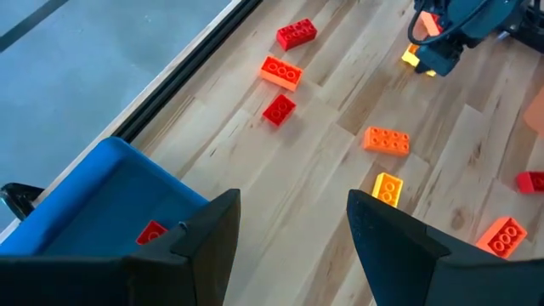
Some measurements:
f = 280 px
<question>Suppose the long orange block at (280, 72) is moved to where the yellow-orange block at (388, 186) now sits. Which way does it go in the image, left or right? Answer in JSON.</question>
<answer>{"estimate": "right"}</answer>
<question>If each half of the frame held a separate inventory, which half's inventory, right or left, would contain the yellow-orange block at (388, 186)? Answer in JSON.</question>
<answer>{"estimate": "right"}</answer>
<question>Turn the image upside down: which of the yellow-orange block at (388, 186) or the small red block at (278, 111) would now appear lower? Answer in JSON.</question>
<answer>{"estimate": "the small red block"}</answer>
